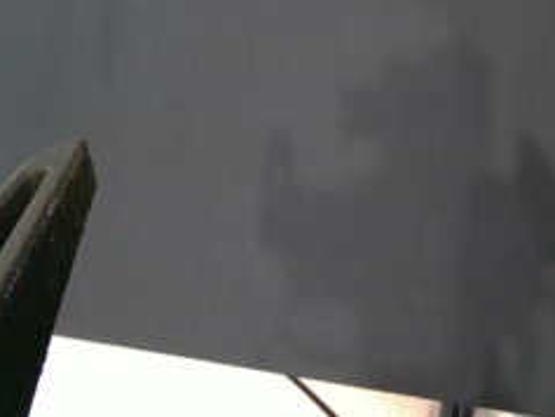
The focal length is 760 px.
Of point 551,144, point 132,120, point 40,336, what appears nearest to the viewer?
point 40,336

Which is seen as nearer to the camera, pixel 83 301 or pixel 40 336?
pixel 40 336

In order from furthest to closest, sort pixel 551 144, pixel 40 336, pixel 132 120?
pixel 132 120 → pixel 551 144 → pixel 40 336

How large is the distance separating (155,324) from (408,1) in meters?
0.185

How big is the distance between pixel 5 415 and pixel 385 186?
0.250 m

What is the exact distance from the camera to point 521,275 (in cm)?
32.1

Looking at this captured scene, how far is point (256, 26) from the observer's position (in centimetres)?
32.2

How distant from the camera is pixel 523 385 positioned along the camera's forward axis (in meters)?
0.331

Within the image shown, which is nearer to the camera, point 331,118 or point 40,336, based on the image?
point 40,336

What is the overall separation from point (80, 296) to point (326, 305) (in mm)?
117

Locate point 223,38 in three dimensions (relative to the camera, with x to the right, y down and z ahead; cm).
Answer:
(-2.2, -7.3, 32.5)

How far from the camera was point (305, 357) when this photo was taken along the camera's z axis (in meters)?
0.349

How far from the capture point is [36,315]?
0.330ft

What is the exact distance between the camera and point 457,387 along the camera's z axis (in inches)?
13.28

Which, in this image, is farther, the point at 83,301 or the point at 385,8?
the point at 83,301

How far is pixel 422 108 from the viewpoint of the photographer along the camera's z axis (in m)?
0.315

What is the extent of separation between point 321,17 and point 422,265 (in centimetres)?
11.4

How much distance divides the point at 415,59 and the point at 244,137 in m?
0.080

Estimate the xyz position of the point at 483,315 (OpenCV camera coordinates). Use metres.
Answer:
(0.090, 0.046, 0.328)

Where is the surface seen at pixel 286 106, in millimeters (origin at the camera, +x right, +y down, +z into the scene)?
(5, -44, 326)

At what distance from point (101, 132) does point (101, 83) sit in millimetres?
22

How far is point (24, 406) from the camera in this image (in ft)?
0.316

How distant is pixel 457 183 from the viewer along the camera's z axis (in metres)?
0.318
